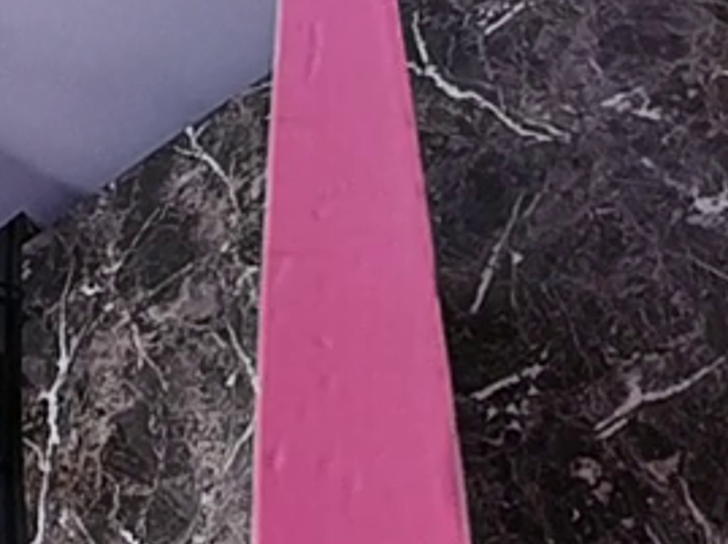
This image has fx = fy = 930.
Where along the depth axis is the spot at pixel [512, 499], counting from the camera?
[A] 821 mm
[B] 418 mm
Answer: [B] 418 mm
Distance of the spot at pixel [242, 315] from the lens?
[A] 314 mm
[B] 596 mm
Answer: [B] 596 mm
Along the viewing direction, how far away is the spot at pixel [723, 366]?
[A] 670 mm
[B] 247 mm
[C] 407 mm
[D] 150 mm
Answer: [C] 407 mm
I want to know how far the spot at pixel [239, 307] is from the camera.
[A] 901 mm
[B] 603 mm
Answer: [B] 603 mm
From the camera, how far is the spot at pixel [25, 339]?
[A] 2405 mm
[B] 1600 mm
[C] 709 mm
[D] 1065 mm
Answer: [C] 709 mm
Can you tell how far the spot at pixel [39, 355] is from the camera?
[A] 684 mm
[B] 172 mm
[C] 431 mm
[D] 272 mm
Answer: [A] 684 mm
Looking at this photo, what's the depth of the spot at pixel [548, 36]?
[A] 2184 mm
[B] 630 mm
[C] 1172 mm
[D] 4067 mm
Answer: [B] 630 mm
